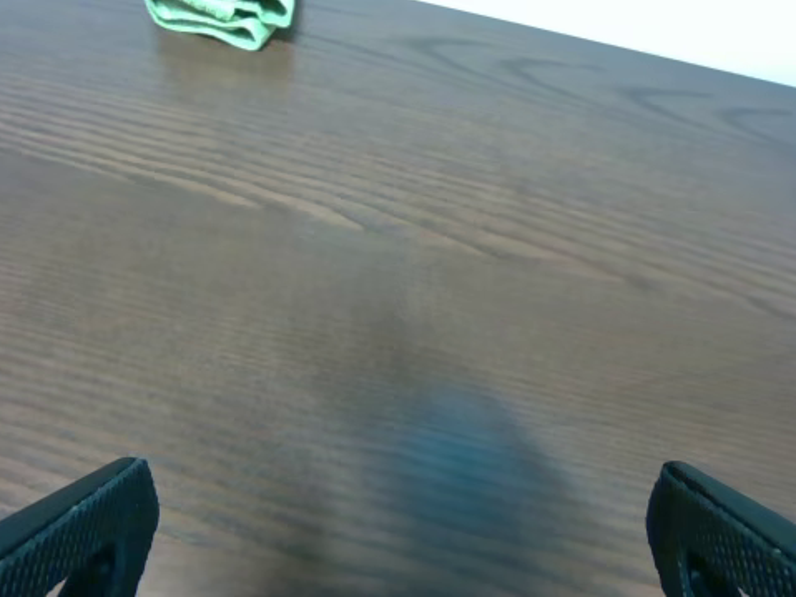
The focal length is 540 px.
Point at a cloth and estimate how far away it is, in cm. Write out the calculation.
Position in the image: (240, 22)
Opposite edges: (158, 24), (289, 24)
Span in the image = 289 - 158 = 131 px
Physical span ≈ 10.2 cm
Distance = focal length · physical span / span in the image = 540 · 10.2 / 131 = 42.0 cm
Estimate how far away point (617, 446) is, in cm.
24.8
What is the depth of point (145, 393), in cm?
22.5
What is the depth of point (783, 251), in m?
0.368
